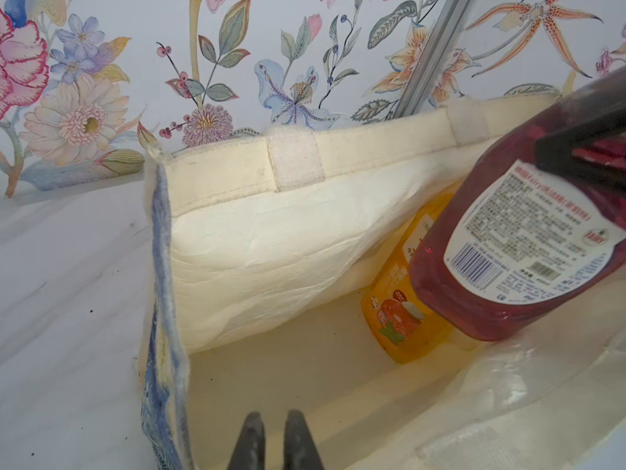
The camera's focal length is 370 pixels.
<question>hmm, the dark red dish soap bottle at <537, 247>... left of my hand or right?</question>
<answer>right</answer>
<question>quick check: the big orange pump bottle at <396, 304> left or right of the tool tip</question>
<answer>right</answer>
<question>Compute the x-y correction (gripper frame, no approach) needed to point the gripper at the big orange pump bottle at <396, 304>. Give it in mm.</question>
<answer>right 132 / down 162</answer>
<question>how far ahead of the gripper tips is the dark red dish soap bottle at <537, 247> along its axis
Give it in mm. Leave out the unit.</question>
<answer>110</answer>
